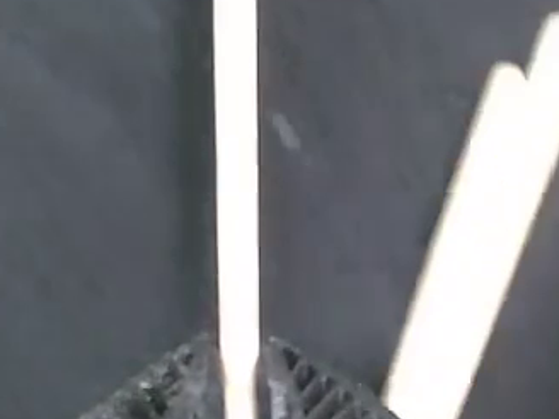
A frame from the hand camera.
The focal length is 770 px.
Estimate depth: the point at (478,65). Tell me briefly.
The camera is 13.0 cm from the point at (478,65).
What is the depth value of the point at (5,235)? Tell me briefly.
The point at (5,235) sits about 12.8 cm away.
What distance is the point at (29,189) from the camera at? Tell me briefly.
Roughly 12.8 cm from the viewpoint.
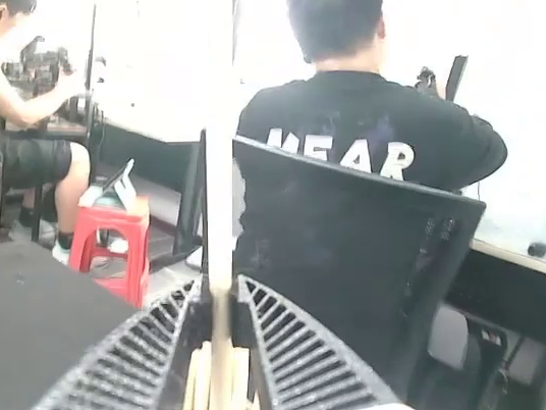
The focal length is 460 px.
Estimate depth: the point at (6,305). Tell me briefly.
The camera is 49.6 cm from the point at (6,305).
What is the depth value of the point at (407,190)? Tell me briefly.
The point at (407,190) sits about 64.4 cm away.
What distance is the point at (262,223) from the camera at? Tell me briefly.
Roughly 75.2 cm from the viewpoint.
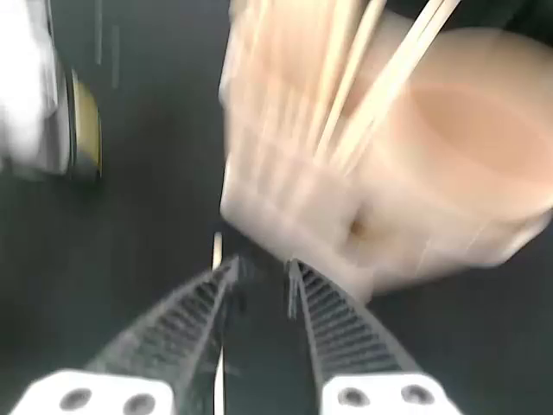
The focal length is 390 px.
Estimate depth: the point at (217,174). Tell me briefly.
The camera is 27.8 cm from the point at (217,174).
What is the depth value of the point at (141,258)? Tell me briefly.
The point at (141,258) sits about 26.0 cm away.
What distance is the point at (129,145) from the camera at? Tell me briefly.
Roughly 27.6 cm from the viewpoint.
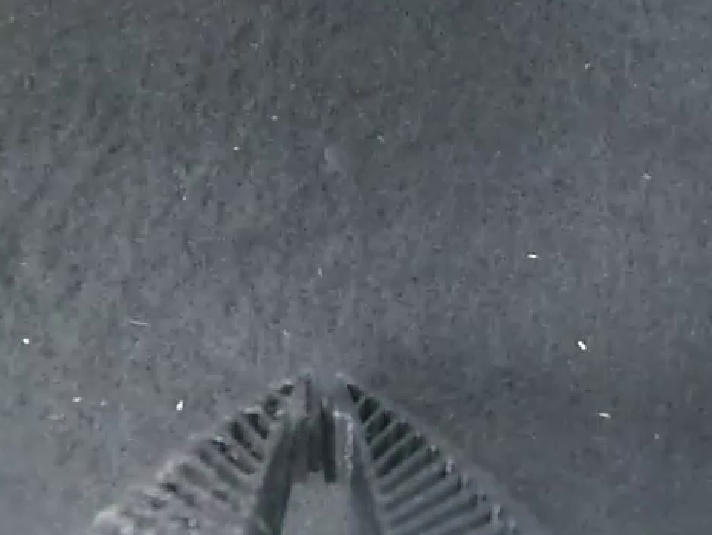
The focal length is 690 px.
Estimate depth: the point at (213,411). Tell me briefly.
The camera is 13.2 cm from the point at (213,411).
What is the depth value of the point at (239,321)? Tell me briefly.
The point at (239,321) sits about 13.8 cm away.
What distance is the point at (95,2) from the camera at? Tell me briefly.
Roughly 15.1 cm from the viewpoint.
